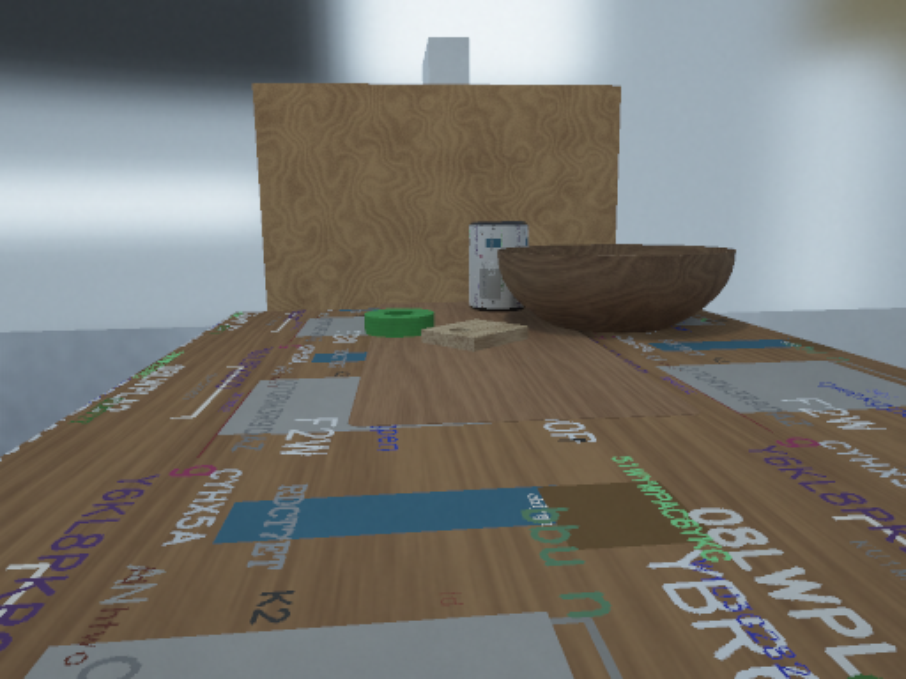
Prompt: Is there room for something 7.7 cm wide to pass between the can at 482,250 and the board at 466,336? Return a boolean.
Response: True

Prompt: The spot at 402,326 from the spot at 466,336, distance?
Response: Around 9.1 cm.

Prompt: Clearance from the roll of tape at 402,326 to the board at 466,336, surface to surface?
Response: Around 2.6 cm.

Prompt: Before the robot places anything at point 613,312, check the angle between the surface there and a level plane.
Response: Around 45 degrees.

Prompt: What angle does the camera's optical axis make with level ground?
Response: Around 11 degrees.

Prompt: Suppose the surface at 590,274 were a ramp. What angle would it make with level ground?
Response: Around 79 degrees.

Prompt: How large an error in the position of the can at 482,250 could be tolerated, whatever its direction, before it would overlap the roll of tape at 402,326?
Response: Around 12.5 cm.

